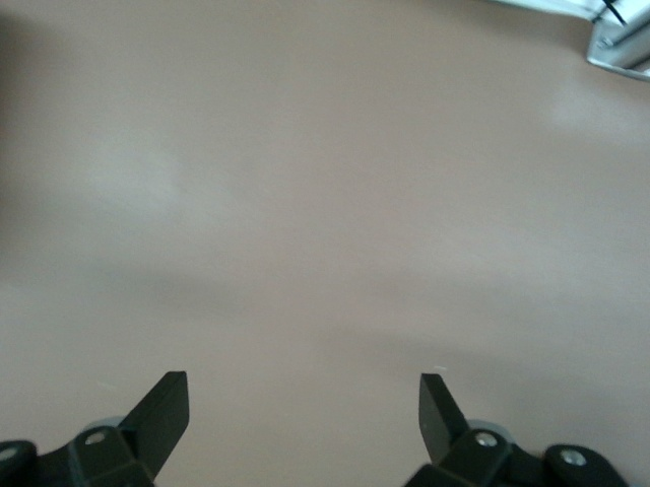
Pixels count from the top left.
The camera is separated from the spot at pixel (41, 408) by 39.2 cm.
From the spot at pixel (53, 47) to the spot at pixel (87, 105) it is 6.6 cm.
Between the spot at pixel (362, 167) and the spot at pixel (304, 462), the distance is 30.4 cm.
